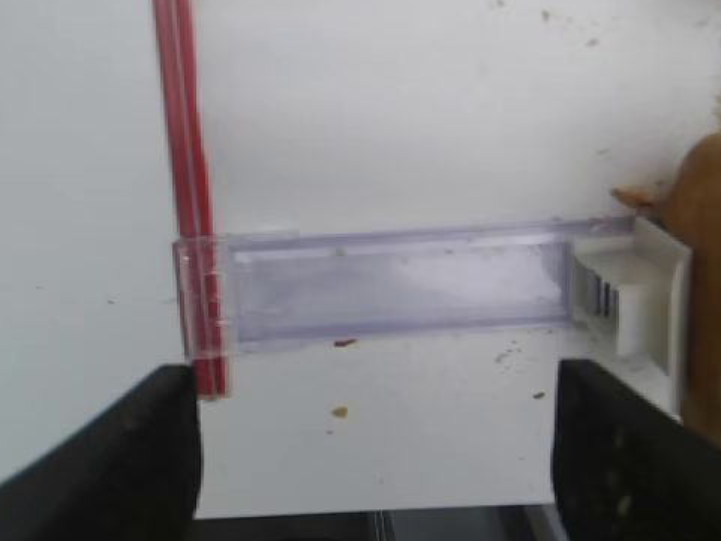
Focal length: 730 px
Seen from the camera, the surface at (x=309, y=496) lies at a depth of 10 in.
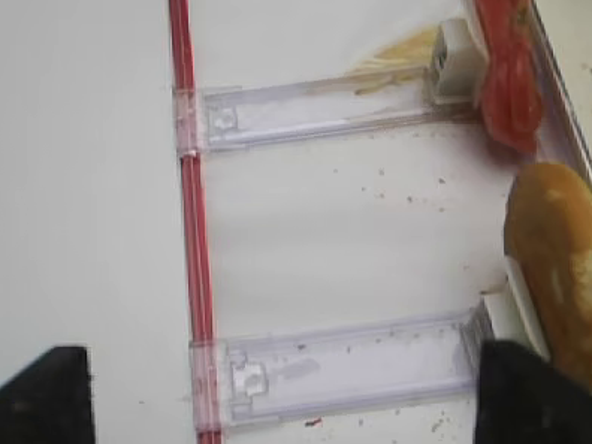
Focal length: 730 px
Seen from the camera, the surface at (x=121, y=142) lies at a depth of 15 in.
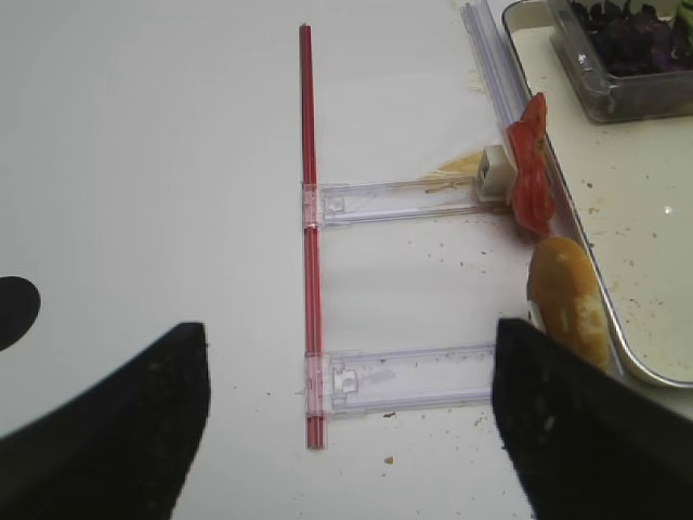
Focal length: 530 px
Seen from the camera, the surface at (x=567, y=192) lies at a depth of 15 in.
